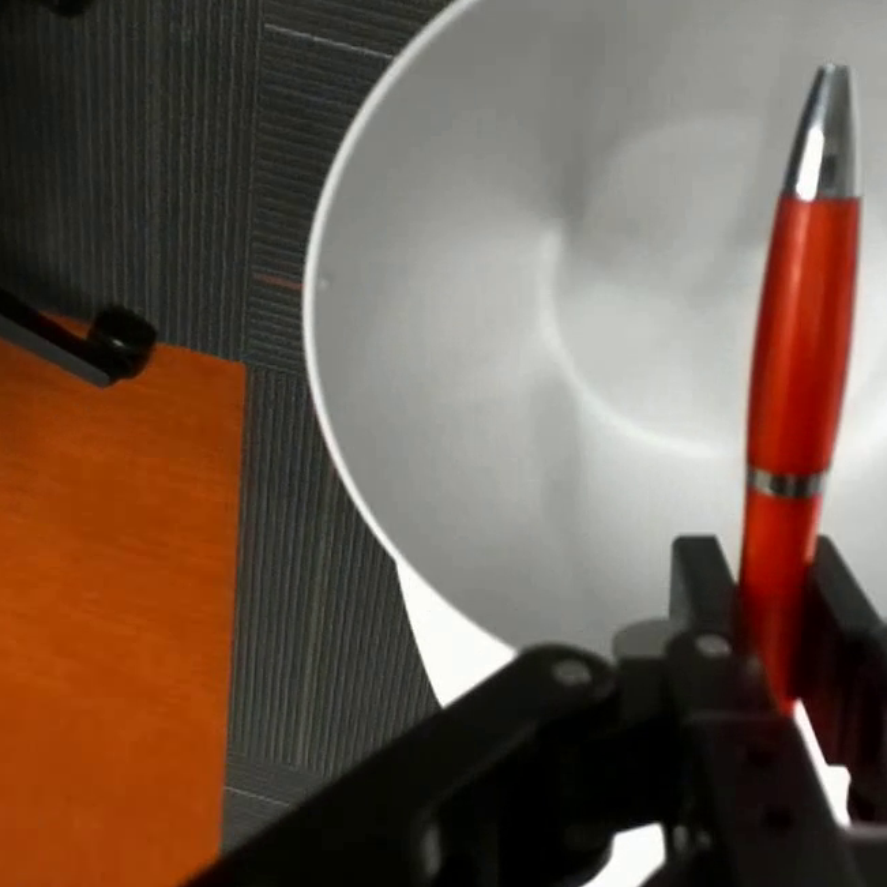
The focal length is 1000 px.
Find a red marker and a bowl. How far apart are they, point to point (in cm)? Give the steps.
Red marker: at (812, 254), depth ≈ 12.9 cm
Bowl: at (545, 220), depth ≈ 25.1 cm
Difference across the image ≈ 5.3 cm
Depth difference = 25.1 - 12.9 = 12.2 cm
Straight-line distance = sqrt(difference across the image^2 + depth difference^2) = sqrt(5.3^2 + 12.2^2) = 13.3 cm
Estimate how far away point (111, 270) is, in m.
1.064
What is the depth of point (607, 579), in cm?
26.4
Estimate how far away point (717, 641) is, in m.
0.128
